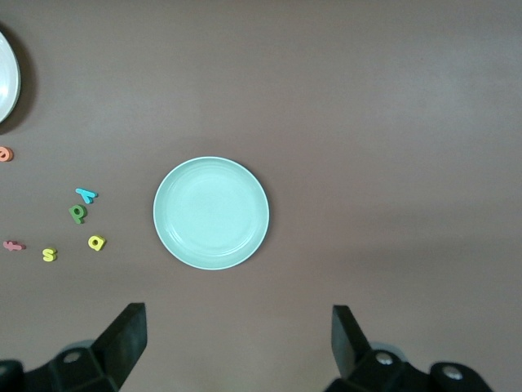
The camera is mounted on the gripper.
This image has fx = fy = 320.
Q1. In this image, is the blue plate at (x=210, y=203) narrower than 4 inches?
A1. no

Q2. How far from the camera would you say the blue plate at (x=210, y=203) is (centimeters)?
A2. 56.1 centimeters

